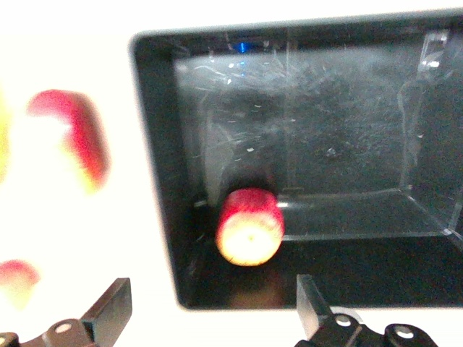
The apple located at 249,233 measures 0.065 meters across.
The apple located at 249,233 sits 0.269 meters from the camera.
